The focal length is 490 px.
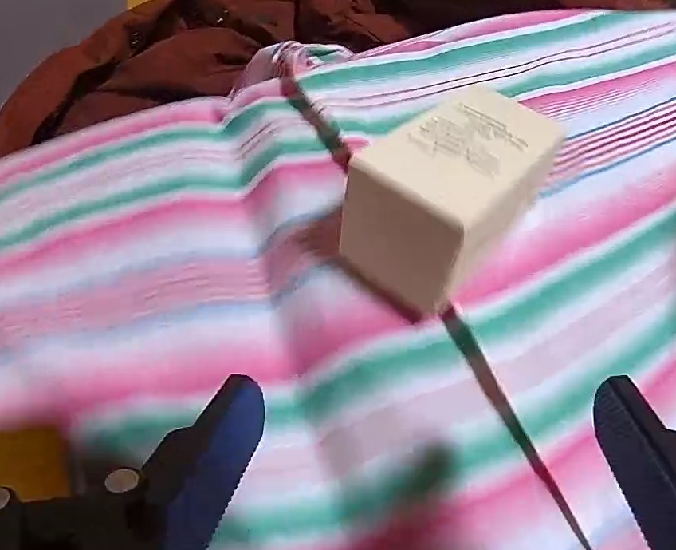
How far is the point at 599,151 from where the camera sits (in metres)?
0.259

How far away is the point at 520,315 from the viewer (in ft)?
0.659

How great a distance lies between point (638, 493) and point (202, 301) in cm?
18.9

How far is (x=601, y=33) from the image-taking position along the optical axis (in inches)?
12.84

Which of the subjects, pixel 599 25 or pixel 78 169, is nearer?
pixel 78 169

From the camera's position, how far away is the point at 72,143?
0.956 feet

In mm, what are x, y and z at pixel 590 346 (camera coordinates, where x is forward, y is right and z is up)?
(190, 107, -33)

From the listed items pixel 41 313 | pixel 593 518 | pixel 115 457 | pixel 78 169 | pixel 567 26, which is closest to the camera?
pixel 593 518

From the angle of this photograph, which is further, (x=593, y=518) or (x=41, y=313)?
(x=41, y=313)

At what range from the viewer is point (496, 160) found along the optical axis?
177 millimetres

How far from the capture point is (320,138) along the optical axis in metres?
0.270

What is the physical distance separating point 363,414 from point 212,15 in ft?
1.509

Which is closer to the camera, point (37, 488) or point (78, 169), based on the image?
point (37, 488)

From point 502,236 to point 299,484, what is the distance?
5.51 inches

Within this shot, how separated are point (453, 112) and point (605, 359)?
126 mm

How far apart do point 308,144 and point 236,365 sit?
5.11 inches

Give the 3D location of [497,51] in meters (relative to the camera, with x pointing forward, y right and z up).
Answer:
(0.313, 0.111, 0.161)

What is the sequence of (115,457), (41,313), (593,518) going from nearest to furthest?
1. (593,518)
2. (115,457)
3. (41,313)

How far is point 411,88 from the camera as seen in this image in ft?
0.957

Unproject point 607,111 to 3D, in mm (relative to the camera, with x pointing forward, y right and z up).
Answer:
(282, 180, 111)

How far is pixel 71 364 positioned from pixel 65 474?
0.051m

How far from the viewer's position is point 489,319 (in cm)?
19.9

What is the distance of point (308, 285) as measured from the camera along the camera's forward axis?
216mm
